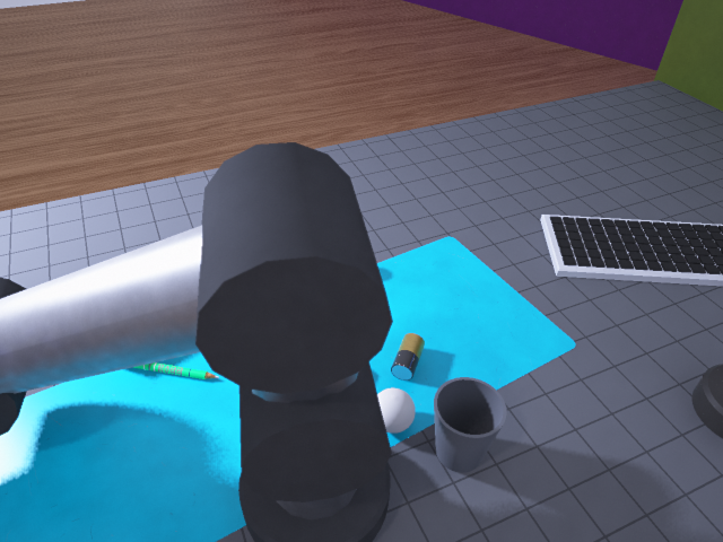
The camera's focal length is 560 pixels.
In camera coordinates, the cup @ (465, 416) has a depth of 0.561 metres.
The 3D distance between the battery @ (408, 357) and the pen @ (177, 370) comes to 0.256 metres.
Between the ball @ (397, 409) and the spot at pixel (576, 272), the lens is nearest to the ball @ (397, 409).
